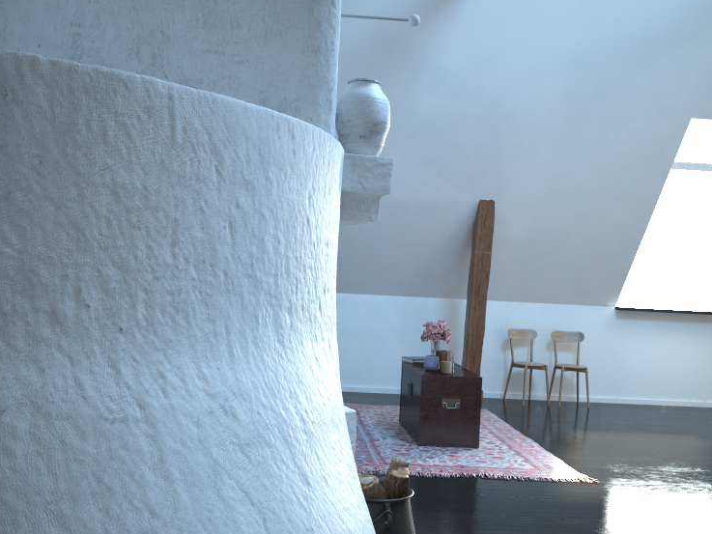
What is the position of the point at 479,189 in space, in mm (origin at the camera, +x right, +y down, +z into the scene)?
(1086, -681, 7572)

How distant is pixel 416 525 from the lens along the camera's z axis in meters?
4.07

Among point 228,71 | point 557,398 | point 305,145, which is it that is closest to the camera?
point 305,145

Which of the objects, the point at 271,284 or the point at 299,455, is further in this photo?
the point at 271,284

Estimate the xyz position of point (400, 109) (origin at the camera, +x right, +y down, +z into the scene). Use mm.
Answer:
(362, -1289, 7010)

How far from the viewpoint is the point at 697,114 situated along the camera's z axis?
7158mm

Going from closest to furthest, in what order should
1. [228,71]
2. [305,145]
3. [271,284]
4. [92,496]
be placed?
[92,496], [271,284], [305,145], [228,71]

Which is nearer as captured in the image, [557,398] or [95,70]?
[95,70]

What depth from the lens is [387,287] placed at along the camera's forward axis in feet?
27.2

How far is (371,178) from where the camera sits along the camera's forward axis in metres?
3.00

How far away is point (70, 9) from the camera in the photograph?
283 centimetres

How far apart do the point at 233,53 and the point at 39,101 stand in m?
1.28

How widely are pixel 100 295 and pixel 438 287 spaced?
6.66 meters

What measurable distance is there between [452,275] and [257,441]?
6376 millimetres

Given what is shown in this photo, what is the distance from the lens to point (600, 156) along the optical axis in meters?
7.39

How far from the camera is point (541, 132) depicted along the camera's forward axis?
23.7ft

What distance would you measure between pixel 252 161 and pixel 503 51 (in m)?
5.03

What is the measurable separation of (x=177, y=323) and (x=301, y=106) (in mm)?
1235

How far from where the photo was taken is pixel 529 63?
6784mm

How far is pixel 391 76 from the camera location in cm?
681

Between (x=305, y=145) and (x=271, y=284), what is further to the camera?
(x=305, y=145)

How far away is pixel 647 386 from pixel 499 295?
1755 mm

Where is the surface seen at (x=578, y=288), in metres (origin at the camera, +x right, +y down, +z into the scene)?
(2.15, 0.21, 8.39)
